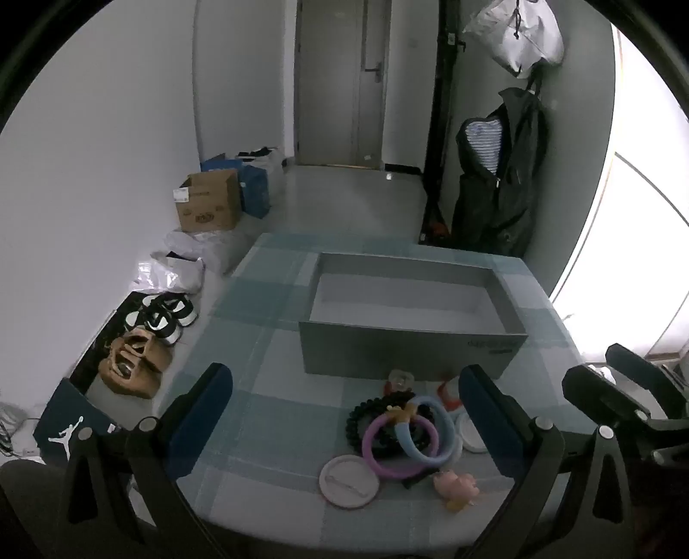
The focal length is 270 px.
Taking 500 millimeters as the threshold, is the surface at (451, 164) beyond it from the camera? yes
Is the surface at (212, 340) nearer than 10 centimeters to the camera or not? no
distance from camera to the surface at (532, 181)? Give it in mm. I'd estimate 433 millimeters.
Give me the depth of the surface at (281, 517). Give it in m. Around 0.123 meters.
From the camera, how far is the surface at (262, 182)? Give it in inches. I'd say 51.2 inches.
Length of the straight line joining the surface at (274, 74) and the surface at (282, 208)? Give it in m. Estimated: 1.316 meters.
